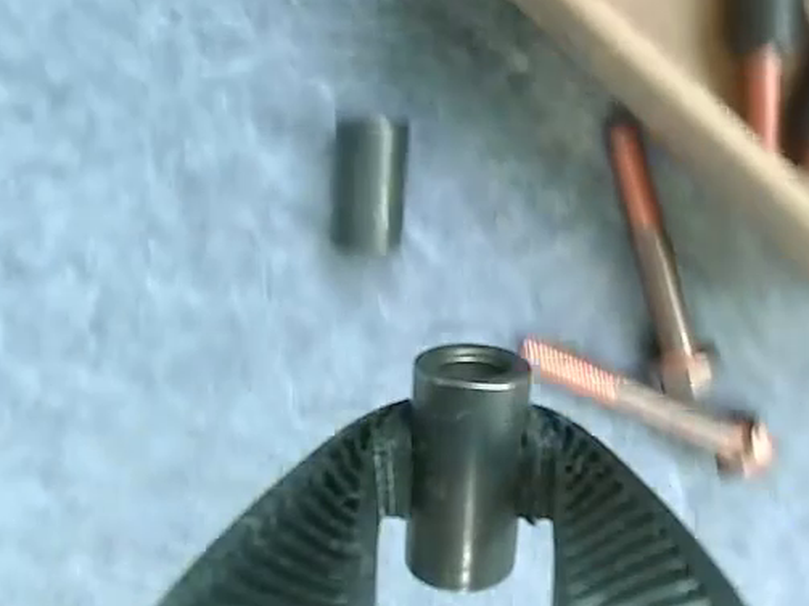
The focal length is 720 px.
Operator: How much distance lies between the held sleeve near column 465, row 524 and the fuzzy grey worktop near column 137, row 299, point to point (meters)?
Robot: They're about 0.132 meters apart.
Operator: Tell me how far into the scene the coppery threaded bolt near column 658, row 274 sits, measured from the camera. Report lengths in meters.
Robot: 0.189 meters from the camera.
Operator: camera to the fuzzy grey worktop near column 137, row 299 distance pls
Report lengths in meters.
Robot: It's about 0.195 meters away.
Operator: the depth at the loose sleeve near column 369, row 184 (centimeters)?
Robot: Estimated at 17.6 centimeters.
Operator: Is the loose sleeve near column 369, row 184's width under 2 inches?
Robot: Yes.
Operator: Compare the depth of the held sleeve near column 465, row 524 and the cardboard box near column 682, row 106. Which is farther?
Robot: Farther: the cardboard box
